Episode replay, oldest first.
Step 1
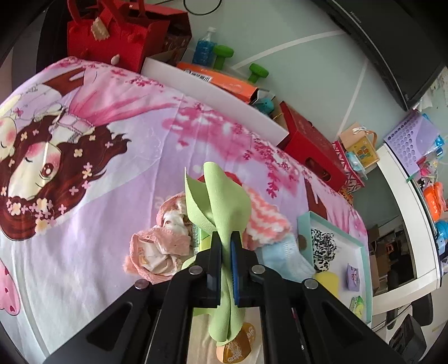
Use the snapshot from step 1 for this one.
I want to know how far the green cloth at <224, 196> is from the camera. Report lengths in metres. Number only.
0.121
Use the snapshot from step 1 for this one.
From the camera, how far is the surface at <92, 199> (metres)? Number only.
0.135
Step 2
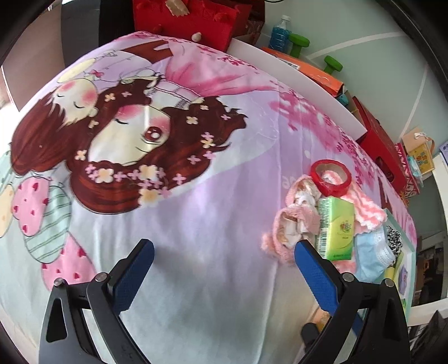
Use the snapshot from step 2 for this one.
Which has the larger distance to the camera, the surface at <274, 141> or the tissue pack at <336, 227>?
surface at <274, 141>
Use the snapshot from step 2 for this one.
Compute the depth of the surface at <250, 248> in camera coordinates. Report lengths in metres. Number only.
0.138
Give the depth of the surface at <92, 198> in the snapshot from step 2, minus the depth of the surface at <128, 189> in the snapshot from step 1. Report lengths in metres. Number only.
-0.050
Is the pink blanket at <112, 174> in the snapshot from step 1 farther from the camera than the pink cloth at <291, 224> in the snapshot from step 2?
Yes.
